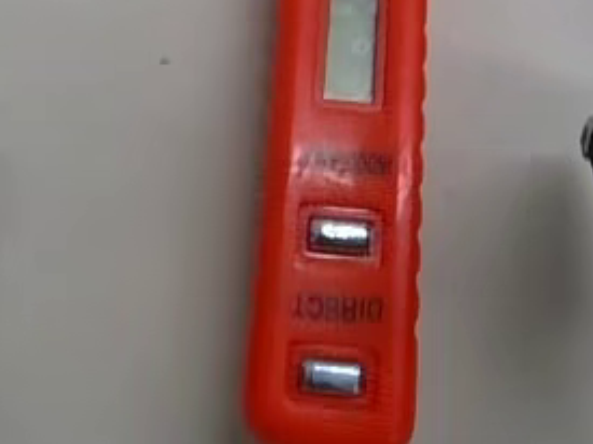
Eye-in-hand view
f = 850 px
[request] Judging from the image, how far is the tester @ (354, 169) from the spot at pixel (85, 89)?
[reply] roughly 3.4 cm
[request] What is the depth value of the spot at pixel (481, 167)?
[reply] Looks like 10.3 cm.
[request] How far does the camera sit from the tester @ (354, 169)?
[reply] Roughly 9.1 cm.
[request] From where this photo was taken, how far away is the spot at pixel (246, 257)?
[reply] Maybe 9.8 cm.
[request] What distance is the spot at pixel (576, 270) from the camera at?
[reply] Approximately 10.2 cm.
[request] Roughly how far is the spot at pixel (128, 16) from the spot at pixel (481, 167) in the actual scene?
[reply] Somewhere around 4.7 cm.
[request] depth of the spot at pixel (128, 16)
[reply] It's about 10.1 cm away.
